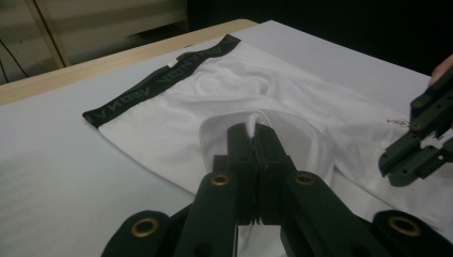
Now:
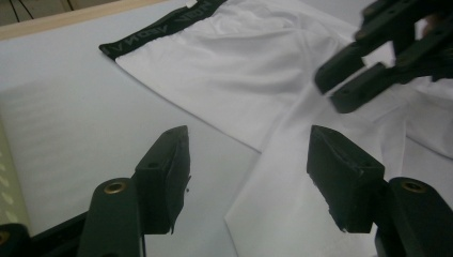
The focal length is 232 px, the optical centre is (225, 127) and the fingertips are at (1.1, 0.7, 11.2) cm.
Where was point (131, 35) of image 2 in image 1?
[114, 100]
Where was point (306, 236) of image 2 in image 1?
out of view
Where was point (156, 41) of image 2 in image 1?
[139, 105]
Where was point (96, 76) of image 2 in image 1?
[80, 147]
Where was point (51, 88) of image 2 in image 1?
[33, 163]
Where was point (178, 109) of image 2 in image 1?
[161, 179]
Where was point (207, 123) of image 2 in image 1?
[189, 193]
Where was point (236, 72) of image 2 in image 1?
[215, 136]
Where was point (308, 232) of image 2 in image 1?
out of view
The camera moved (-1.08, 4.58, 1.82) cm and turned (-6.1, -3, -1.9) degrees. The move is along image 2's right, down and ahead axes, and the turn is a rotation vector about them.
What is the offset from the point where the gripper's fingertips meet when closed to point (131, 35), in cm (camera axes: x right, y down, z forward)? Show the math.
Same point in image 1: (114, 100)
Lens distortion: small
Without the rotation = (114, 100) rotated by (6.1, 3, 1.9) degrees = (128, 72)
Shift in y = 72 - 35 = 37 px
Pixels from centre = 72 - 127 = -55 px
Depth = (focal length · move down - pixels from centre · move ahead) / shift = (232 · 4.58 - (-55) · 1.82) / 37 = (1062.56 - (-100.1)) / 37 = 1162.66 / 37 = 31.4 cm
Right of the camera = (x - centre x) · depth / focal length = (131 - 225) · 31.4 / 232 = -12.7 cm
Down from the camera = (y - centre y) · depth / focal length = (35 - 127) · 31.4 / 232 = -12.5 cm
Offset = (right, down, depth) - fingertips = (-12.7, -12.5, 31.4) - (1.1, 0.7, 11.2) = (-13.8, -13.2, 20.2) cm
Between the fingers? no
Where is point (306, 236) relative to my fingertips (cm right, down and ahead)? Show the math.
Same point in image 1: out of view, so can't triangulate
Depth by eye ≈ 15.8 cm
Right of the camera = (x - centre x) · depth / focal length = (306 - 225) · 15.8 / 232 = 5.5 cm
Down from the camera = (y - centre y) · depth / focal length = (236 - 127) · 15.8 / 232 = 7.4 cm
Offset = (right, down, depth) - fingertips = (5.5, 7.4, 15.8) - (1.1, 0.7, 11.2) = (4.4, 6.7, 4.6) cm
Between the fingers? no
